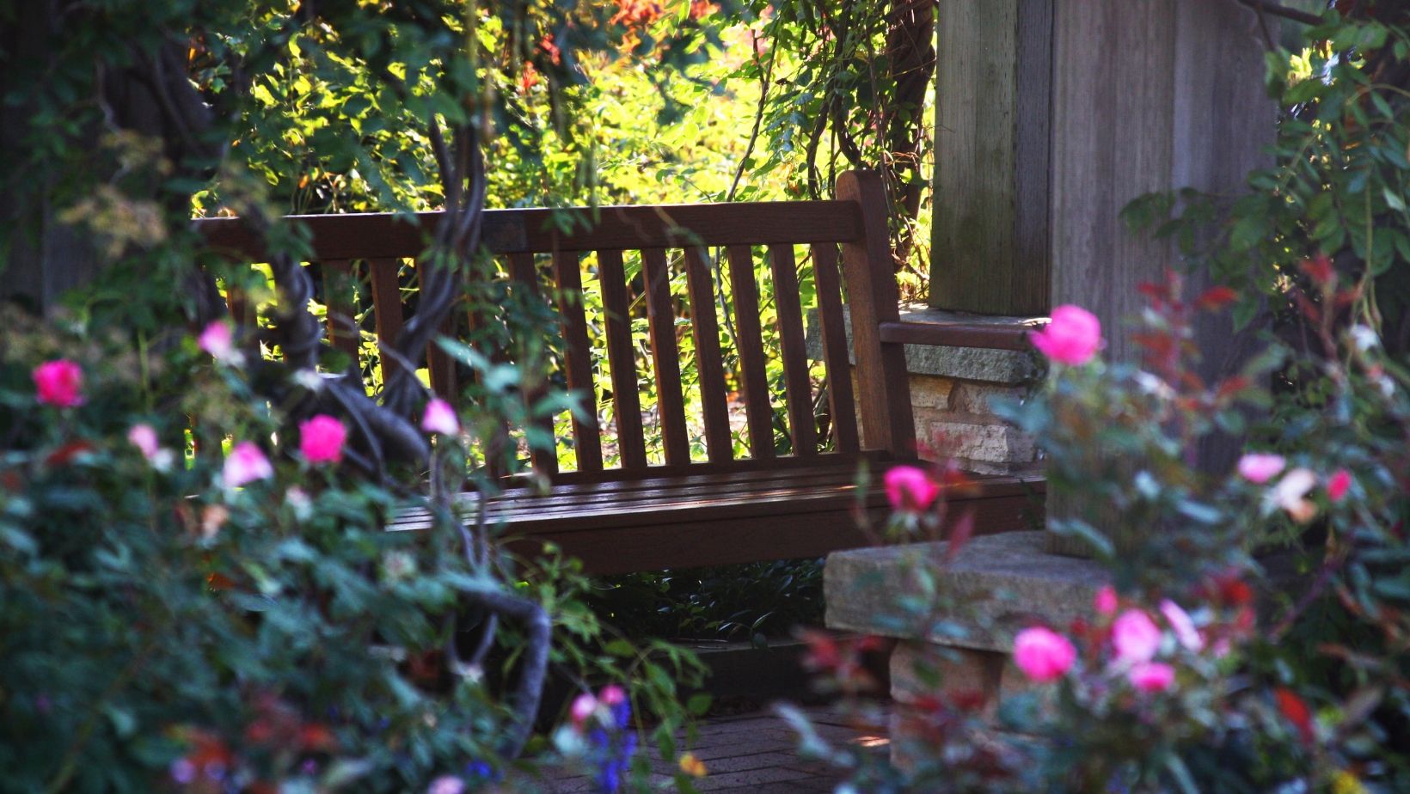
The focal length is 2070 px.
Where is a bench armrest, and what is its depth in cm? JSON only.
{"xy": [959, 334], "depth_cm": 338.2}
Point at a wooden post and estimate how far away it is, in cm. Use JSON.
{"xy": [869, 318], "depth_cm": 351.1}
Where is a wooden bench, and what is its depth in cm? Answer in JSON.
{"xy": [683, 483], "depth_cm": 324.6}
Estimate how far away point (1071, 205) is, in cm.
250.1
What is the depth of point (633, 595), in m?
3.54
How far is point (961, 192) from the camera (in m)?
3.69
